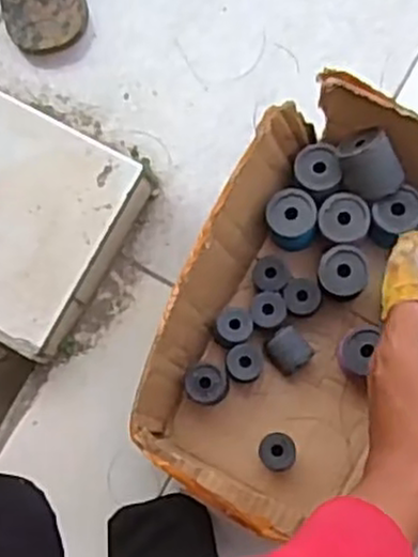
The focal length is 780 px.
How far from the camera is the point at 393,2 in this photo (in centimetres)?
80.4

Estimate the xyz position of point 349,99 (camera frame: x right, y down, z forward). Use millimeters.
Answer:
(119, -149, 683)

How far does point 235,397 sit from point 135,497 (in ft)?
0.442

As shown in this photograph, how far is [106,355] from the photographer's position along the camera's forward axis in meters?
0.758

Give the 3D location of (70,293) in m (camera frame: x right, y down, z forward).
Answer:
(-0.129, 0.015, 0.724)

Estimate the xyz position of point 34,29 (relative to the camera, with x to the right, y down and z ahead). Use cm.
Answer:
(-17.8, -25.1, 82.4)

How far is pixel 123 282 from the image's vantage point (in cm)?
77.0

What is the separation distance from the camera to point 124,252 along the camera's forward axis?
774 mm

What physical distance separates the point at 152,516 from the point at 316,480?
0.508 feet

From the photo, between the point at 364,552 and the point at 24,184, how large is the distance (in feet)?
1.657

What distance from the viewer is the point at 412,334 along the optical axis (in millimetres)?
500

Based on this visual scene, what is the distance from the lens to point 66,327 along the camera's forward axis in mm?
758

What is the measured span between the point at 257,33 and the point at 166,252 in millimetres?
239

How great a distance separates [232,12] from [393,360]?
1.536 ft

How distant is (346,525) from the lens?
39.6 centimetres

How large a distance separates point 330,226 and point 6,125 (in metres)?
0.327

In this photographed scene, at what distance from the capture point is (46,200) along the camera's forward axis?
2.456 ft

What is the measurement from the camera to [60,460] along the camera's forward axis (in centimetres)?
73.3
